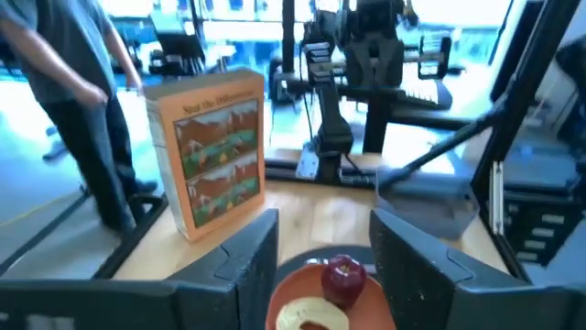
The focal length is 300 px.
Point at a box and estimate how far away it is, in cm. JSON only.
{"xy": [204, 108], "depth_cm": 48.6}
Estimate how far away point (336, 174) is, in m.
0.758
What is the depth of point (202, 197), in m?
0.565
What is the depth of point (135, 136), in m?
2.902
